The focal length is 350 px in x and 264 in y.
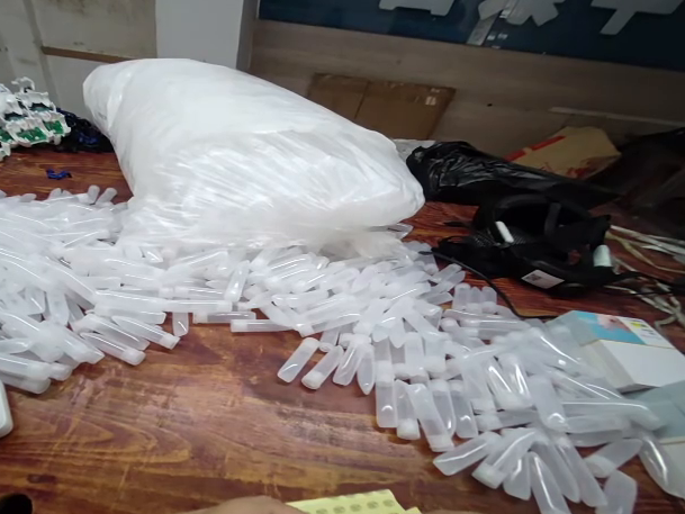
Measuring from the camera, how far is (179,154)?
43.5cm

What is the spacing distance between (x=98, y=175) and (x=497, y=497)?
0.852 meters

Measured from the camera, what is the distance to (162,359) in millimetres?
303

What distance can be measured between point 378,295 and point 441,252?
22.0 centimetres

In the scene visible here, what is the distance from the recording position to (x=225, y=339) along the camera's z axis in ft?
1.167

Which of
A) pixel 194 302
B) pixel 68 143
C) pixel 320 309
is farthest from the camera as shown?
pixel 68 143

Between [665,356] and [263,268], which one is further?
[665,356]

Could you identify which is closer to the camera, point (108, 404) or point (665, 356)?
point (108, 404)

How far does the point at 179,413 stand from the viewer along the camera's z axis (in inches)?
10.13

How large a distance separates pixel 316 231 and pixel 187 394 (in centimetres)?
28.5

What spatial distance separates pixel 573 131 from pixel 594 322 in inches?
77.67

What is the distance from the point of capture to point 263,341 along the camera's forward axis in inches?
14.67

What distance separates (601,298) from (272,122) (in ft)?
1.955

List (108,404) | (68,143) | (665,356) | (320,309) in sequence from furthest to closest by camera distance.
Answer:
(68,143)
(665,356)
(320,309)
(108,404)

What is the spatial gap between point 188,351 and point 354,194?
0.296 metres

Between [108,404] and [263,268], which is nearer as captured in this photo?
[108,404]

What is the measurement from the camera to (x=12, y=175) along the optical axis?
572mm

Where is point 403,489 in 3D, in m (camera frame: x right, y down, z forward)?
(0.052, 0.242, 0.267)

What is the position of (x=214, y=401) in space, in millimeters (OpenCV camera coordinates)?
(-110, 172, 281)

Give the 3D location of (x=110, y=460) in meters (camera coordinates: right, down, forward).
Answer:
(-0.169, 0.202, 0.202)

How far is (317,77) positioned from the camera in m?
1.888

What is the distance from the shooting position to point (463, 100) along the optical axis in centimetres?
208.6

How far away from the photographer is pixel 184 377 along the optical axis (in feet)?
0.967
